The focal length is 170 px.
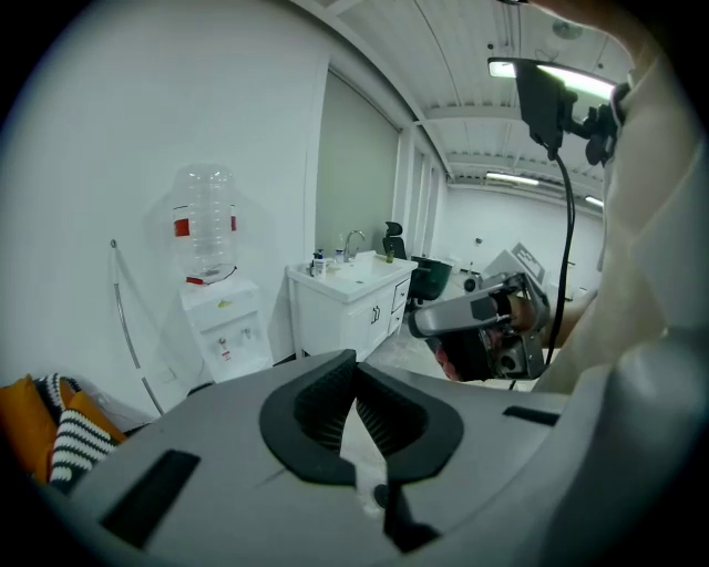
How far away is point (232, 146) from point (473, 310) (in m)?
1.081

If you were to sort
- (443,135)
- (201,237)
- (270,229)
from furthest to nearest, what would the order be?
(443,135) → (270,229) → (201,237)

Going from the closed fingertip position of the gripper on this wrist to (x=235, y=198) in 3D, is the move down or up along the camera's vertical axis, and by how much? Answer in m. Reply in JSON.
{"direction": "up", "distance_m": 0.460}

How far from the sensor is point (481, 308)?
12.5 centimetres

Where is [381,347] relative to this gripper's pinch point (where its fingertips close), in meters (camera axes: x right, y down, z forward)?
(0.246, 0.600, 1.437)

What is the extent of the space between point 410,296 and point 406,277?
0.553 m

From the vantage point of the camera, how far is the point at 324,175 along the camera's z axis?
1.202 meters

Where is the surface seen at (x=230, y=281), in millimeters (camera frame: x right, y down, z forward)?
(-524, 8, 613)

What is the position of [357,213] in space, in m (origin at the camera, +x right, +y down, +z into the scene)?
(0.020, -0.694, 1.667)

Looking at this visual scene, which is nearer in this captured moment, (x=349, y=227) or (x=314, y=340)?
(x=314, y=340)

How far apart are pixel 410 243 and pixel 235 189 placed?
2.992 m

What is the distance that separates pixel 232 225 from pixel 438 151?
3.956 meters

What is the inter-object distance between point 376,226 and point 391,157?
105.9 cm

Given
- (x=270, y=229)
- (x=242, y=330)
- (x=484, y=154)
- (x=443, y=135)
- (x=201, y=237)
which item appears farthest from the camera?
(x=484, y=154)

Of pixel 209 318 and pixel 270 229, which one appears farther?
pixel 270 229

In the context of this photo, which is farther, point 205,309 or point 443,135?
point 443,135

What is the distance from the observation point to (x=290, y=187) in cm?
91.1

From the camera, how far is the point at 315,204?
1.090 m

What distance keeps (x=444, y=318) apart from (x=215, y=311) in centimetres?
70.0

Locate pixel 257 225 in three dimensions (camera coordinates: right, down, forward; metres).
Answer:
(-0.535, -0.299, 0.818)

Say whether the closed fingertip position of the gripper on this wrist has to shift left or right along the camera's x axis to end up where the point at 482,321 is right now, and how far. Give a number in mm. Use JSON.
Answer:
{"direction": "right", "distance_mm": 101}

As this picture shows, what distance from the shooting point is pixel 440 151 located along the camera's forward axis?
273.3 cm

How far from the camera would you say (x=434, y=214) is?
3.664 meters

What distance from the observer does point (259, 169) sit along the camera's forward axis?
73.1cm

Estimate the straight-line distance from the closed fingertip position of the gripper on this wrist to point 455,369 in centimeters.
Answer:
11.8

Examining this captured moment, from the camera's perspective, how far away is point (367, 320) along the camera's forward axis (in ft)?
3.437

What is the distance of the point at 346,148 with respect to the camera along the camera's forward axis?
4.288 ft
